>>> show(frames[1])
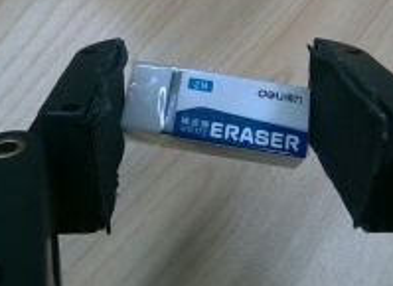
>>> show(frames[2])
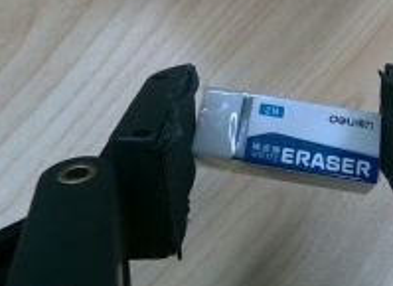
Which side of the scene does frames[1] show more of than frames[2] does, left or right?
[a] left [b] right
[b]
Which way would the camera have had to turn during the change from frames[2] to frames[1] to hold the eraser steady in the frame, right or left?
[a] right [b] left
[b]
